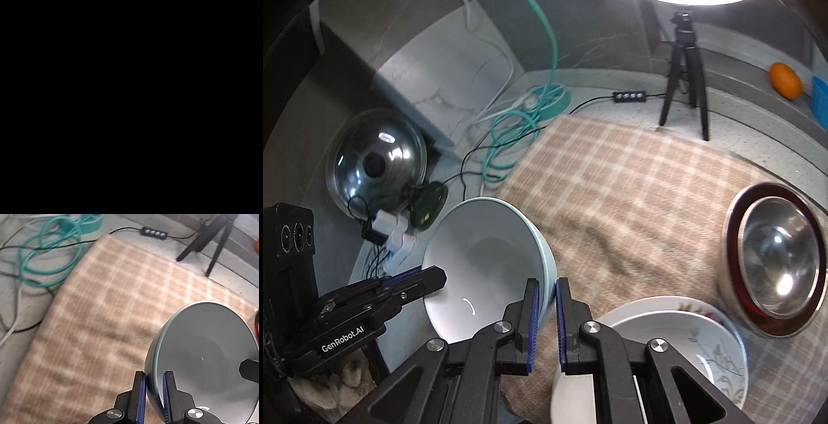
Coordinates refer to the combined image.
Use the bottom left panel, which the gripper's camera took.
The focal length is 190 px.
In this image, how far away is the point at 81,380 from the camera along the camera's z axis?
0.771ft

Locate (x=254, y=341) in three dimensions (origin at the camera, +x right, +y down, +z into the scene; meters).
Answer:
(0.111, 0.020, 0.144)

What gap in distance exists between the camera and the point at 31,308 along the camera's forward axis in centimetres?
29.4

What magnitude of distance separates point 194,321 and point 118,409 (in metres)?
0.095

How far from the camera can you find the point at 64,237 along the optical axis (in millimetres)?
364

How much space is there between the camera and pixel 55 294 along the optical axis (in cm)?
31.8

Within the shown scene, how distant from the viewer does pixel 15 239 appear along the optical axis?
35.5cm

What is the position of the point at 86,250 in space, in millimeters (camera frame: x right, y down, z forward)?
(-90, -139, 366)

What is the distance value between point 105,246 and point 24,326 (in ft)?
0.696

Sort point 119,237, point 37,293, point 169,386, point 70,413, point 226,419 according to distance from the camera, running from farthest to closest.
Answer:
1. point 119,237
2. point 37,293
3. point 70,413
4. point 226,419
5. point 169,386

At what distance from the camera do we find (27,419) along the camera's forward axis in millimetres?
189

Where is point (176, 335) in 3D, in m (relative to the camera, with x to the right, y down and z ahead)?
(0.036, 0.012, 0.143)

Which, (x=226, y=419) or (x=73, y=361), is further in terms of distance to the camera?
(x=73, y=361)

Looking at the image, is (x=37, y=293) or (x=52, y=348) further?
(x=37, y=293)

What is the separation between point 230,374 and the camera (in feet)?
0.500

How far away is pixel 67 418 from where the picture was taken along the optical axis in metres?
0.206

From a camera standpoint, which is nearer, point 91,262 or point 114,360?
point 114,360

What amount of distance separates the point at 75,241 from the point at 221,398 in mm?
401

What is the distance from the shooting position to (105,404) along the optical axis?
0.744 ft

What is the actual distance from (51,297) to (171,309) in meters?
0.212

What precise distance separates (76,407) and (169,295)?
0.242m

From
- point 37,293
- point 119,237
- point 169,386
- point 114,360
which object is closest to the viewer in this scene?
point 169,386

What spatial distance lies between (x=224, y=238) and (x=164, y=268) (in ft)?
0.533
